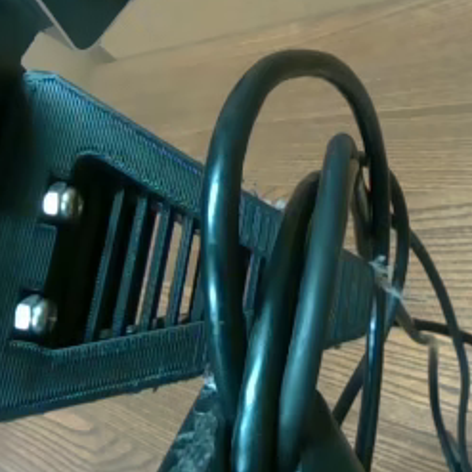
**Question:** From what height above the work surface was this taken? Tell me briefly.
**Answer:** The camera is at 41.4 centimeters.

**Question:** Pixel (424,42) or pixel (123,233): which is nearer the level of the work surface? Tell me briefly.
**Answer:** Pixel (424,42) is lower.

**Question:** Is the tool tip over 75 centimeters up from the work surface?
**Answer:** Nope

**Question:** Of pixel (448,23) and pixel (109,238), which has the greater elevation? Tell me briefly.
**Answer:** Pixel (109,238) is higher.

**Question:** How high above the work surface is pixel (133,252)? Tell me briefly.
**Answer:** Its height is 34.8 centimeters.

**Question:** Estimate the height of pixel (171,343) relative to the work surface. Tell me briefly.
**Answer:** Its height is 33.8 centimeters.

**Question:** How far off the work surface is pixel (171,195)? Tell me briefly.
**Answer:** It's 35.0 centimeters up.

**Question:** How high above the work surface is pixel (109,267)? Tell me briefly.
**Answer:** It's 34.9 centimeters up.

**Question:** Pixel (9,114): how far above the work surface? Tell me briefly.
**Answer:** Its height is 37.7 centimeters.

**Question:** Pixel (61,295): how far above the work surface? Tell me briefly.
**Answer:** It's 35.5 centimeters up.

